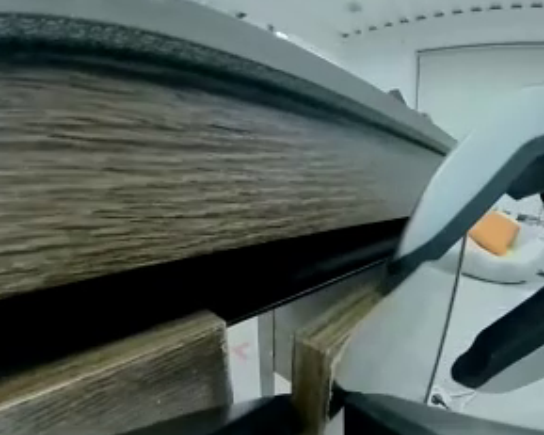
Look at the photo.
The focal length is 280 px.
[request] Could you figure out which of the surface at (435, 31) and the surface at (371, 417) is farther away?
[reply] surface at (435, 31)
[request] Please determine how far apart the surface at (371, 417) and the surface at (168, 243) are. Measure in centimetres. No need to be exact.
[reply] 8
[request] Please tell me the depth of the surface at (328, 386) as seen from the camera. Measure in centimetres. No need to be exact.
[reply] 9
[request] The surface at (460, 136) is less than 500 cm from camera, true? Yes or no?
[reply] Yes.
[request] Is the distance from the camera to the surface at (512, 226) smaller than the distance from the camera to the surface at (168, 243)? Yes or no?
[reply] No.
